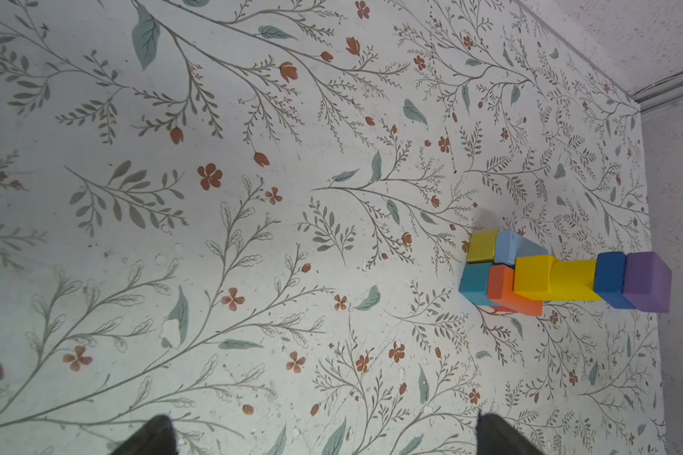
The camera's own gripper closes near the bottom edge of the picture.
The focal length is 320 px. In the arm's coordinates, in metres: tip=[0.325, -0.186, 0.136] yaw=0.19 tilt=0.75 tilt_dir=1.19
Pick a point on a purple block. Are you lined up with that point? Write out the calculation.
Purple block: pixel (648, 274)
Where the gripper would land if it went straight down: (234, 360)
Error right in the picture ~ 0.240 m
Error up in the picture ~ 0.053 m
Picture right, in the arm's axes = (cos(yaw), sin(yaw)) = (cos(0.19), sin(0.19)) = (0.982, 0.189)
Picture up, in the arm's axes = (-sin(yaw), cos(yaw)) = (-0.189, 0.982)
Move = error right * picture right + error up * picture up = 0.240 * (0.982, 0.189) + 0.053 * (-0.189, 0.982) = (0.226, 0.097) m
New position = tip + move = (0.325, -0.186) + (0.226, 0.097) = (0.551, -0.089) m
Length of the move = sqrt(0.226**2 + 0.097**2) = 0.246 m
Lined up (within 0.02 m)? 0.246 >= 0.02, so no
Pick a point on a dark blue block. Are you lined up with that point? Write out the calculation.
Dark blue block: pixel (610, 260)
Where the gripper would land if it went straight down: (234, 360)
Error right in the picture ~ 0.241 m
Error up in the picture ~ 0.064 m
Picture right, in the arm's axes = (cos(yaw), sin(yaw)) = (cos(0.19), sin(0.19)) = (0.982, 0.189)
Picture up, in the arm's axes = (-sin(yaw), cos(yaw)) = (-0.189, 0.982)
Move = error right * picture right + error up * picture up = 0.241 * (0.982, 0.189) + 0.064 * (-0.189, 0.982) = (0.225, 0.108) m
New position = tip + move = (0.325, -0.186) + (0.225, 0.108) = (0.550, -0.078) m
Length of the move = sqrt(0.225**2 + 0.108**2) = 0.250 m
Lined up (within 0.02 m)? 0.250 >= 0.02, so no
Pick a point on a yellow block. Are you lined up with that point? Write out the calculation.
Yellow block: pixel (531, 267)
Where the gripper would land if it went straight down: (234, 360)
Error right in the picture ~ 0.234 m
Error up in the picture ~ 0.063 m
Picture right, in the arm's axes = (cos(yaw), sin(yaw)) = (cos(0.19), sin(0.19)) = (0.982, 0.189)
Picture up, in the arm's axes = (-sin(yaw), cos(yaw)) = (-0.189, 0.982)
Move = error right * picture right + error up * picture up = 0.234 * (0.982, 0.189) + 0.063 * (-0.189, 0.982) = (0.218, 0.106) m
New position = tip + move = (0.325, -0.186) + (0.218, 0.106) = (0.543, -0.080) m
Length of the move = sqrt(0.218**2 + 0.106**2) = 0.242 m
Lined up (within 0.02 m)? 0.242 >= 0.02, so no
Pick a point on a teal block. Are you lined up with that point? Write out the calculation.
Teal block: pixel (475, 280)
Where the gripper would land if it went straight down: (234, 360)
Error right in the picture ~ 0.220 m
Error up in the picture ~ 0.054 m
Picture right, in the arm's axes = (cos(yaw), sin(yaw)) = (cos(0.19), sin(0.19)) = (0.982, 0.189)
Picture up, in the arm's axes = (-sin(yaw), cos(yaw)) = (-0.189, 0.982)
Move = error right * picture right + error up * picture up = 0.220 * (0.982, 0.189) + 0.054 * (-0.189, 0.982) = (0.206, 0.095) m
New position = tip + move = (0.325, -0.186) + (0.206, 0.095) = (0.531, -0.091) m
Length of the move = sqrt(0.206**2 + 0.095**2) = 0.227 m
Lined up (within 0.02 m)? 0.227 >= 0.02, so no
